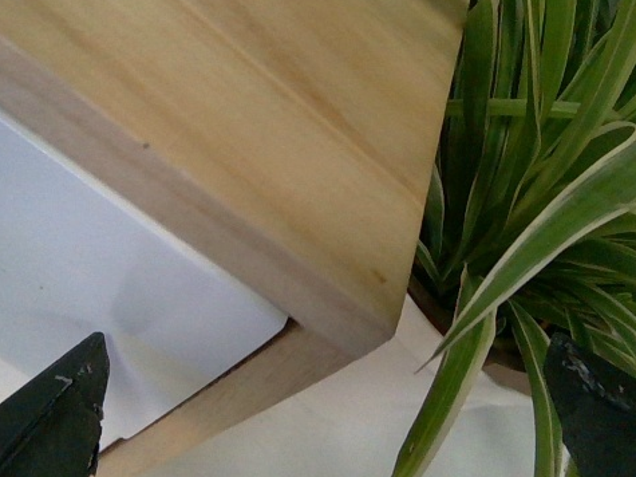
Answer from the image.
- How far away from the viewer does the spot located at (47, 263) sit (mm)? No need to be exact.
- about 98 mm
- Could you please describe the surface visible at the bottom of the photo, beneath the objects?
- A plain, pale surface
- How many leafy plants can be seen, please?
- One
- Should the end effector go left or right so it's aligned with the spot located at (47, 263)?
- left
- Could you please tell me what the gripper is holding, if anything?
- It isn't holding anything
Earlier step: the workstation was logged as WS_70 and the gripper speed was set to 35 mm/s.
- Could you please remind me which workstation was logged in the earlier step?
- WS_70
